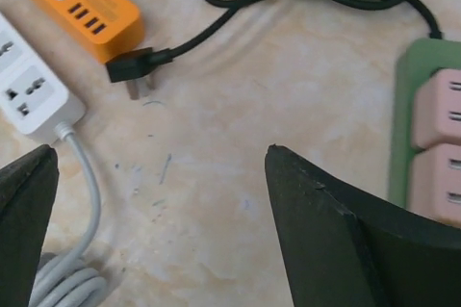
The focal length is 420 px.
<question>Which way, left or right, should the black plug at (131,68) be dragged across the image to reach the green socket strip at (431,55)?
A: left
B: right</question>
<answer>B</answer>
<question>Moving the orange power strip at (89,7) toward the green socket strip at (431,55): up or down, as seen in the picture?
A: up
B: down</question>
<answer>B</answer>
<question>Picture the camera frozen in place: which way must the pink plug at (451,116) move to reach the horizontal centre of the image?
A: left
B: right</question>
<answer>A</answer>
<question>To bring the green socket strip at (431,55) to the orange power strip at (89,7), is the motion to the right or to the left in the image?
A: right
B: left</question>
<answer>B</answer>
